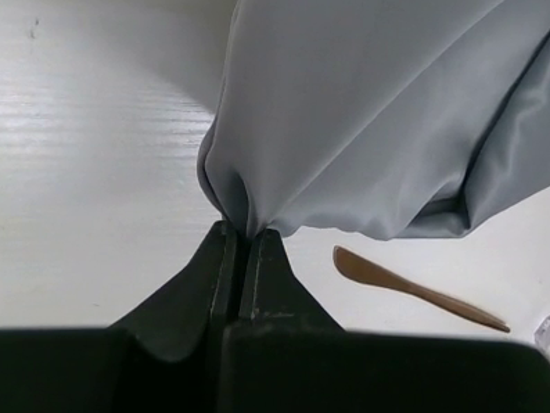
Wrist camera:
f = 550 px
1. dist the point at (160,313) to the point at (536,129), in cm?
26.7cm
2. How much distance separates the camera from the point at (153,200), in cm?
23.1cm
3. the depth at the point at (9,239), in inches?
8.4in
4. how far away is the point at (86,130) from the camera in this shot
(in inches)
7.9in
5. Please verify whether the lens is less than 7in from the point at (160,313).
Yep
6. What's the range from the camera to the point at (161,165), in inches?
8.8in
